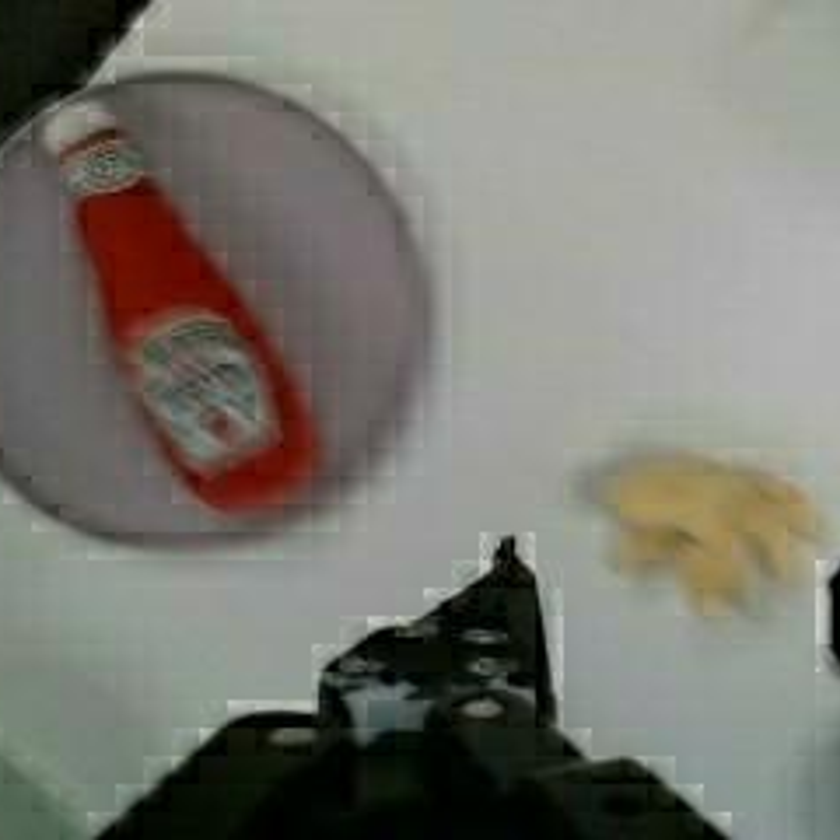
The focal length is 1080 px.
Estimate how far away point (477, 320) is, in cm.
54.8
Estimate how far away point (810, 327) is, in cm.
54.3
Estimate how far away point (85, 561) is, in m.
0.533
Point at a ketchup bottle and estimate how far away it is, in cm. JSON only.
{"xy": [232, 439], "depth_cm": 50.7}
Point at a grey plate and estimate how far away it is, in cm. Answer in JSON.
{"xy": [302, 264], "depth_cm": 54.2}
